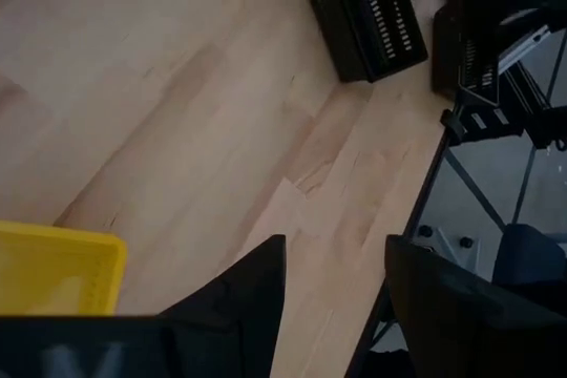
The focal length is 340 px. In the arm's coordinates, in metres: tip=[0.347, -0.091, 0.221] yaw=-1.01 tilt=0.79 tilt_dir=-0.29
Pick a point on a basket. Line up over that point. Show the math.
Basket: at (33, 267)
Spot straight below the gripper: (160, 245)
Gap right in the picture ≈ -0.086 m
Gap up in the picture ≈ -0.015 m
Picture right, in the arm's axes = (cos(yaw), sin(yaw)) = (cos(-1.01), sin(-1.01)) = (0.532, -0.847)
Picture up, in the arm's axes = (-sin(yaw), cos(yaw)) = (0.847, 0.532)
Move = gap right × picture right + gap up × picture up = -0.086 × (0.532, -0.847) + (-0.015) × (0.847, 0.532) = (-0.058, 0.065) m
Goal = tip + move = (0.347, -0.091) + (-0.058, 0.065) = (0.289, -0.026) m
Length of the move = √((-0.058)² + 0.065²) = 0.087 m
Lined up to begin with (within 0.02 m)? 0.087 ≥ 0.02, so no
